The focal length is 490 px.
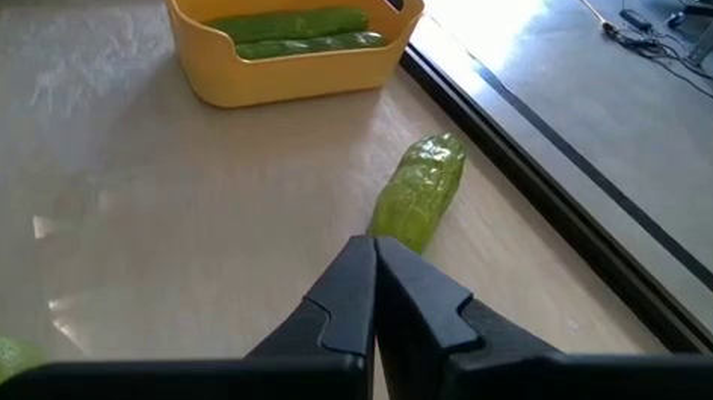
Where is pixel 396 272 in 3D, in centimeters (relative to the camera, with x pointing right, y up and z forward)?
(0.7, -1.2, 8.6)

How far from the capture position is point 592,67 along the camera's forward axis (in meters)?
2.495

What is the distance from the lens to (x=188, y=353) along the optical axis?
256 millimetres

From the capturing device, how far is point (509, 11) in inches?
109.04

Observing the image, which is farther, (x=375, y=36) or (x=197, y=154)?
(x=375, y=36)

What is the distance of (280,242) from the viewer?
12.43 inches

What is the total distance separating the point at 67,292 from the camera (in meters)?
0.263

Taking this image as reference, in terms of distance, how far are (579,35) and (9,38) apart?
2.885m

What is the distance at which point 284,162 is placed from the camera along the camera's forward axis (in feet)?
1.198

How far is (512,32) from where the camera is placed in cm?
259.4

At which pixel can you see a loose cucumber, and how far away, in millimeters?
[417,192], 310 millimeters

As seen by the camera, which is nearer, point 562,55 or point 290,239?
point 290,239

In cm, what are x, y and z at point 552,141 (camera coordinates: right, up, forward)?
(77.5, 23.6, 197.8)

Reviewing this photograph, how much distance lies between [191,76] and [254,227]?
14.4 centimetres

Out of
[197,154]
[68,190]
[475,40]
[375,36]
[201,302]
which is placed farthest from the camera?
[475,40]

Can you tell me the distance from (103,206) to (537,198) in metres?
0.311

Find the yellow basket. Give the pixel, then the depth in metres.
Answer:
[287, 12], 0.438 metres

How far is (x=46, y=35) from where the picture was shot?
16.10 inches
